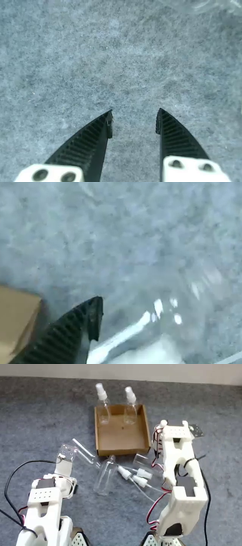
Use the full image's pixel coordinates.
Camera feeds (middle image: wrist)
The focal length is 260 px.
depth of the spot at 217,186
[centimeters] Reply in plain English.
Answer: From where the picture was taken, the spot at 217,186 is about 12 centimeters away.
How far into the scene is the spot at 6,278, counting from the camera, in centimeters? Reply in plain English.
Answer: The range from the camera to the spot at 6,278 is 15 centimeters.
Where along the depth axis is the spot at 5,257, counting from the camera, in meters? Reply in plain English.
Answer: The spot at 5,257 is at a depth of 0.14 meters.
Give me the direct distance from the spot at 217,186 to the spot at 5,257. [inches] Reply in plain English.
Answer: The spot at 5,257 lies at a distance from the spot at 217,186 of about 4 inches.
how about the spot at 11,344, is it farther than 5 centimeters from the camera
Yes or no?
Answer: yes
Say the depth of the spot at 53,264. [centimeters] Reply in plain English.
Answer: The camera sees the spot at 53,264 at a depth of 14 centimeters.
